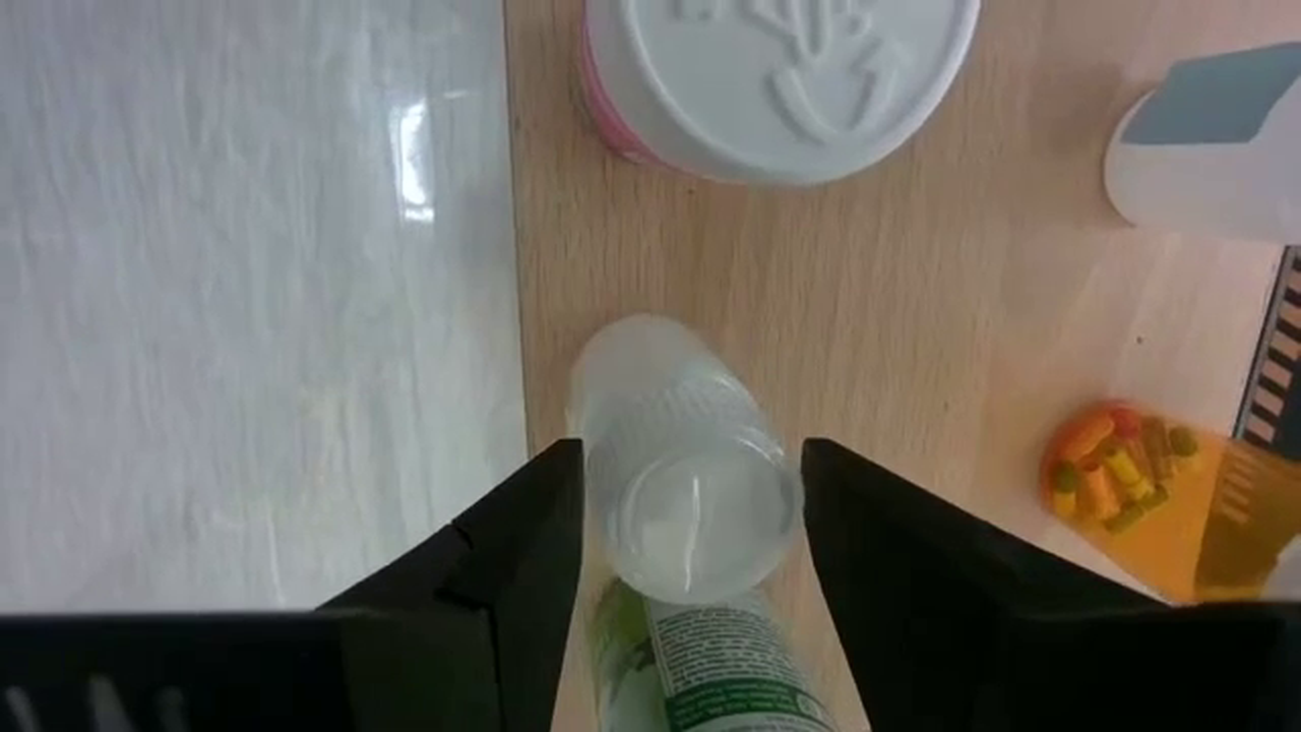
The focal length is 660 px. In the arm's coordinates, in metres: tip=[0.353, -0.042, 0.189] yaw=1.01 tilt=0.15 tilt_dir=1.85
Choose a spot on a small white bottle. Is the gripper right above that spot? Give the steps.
Small white bottle: at (694, 480)
Going straight down, the gripper lands at: (710, 476)
Gap right in the image ≈ -0.005 m
Gap up in the image ≈ 0.004 m
Image right, in the arm's axes = (cos(yaw), sin(yaw)) = (cos(1.01), sin(1.01)) = (0.532, 0.847)
Image up, in the arm's axes = (-sin(yaw), cos(yaw)) = (-0.847, 0.532)
Move = gap right × image right + gap up × image up = -0.005 × (0.532, 0.847) + 0.004 × (-0.847, 0.532) = (-0.006, -0.002) m
Target = tip + move = (0.353, -0.042) + (-0.006, -0.002) = (0.347, -0.044) m
Distance to move = √((-0.006)² + (-0.002)²) = 0.006 m
Lined up (within 0.02 m)? 0.006 < 0.02, so yes
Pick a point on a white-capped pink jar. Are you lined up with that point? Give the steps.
White-capped pink jar: at (769, 92)
Going straight down, the gripper lands at: (710, 476)
Gap right in the image ≈ -0.002 m
Gap up in the image ≈ 0.054 m
Image right, in the arm's axes = (cos(yaw), sin(yaw)) = (cos(1.01), sin(1.01)) = (0.532, 0.847)
Image up, in the arm's axes = (-sin(yaw), cos(yaw)) = (-0.847, 0.532)
Move = gap right × image right + gap up × image up = -0.002 × (0.532, 0.847) + 0.054 × (-0.847, 0.532) = (-0.047, 0.027) m
Target = tip + move = (0.353, -0.042) + (-0.047, 0.027) = (0.306, -0.015) m
Distance to move = √((-0.047)² + 0.027²) = 0.054 m
Lined up (within 0.02 m)? 0.054 ≥ 0.02, so no
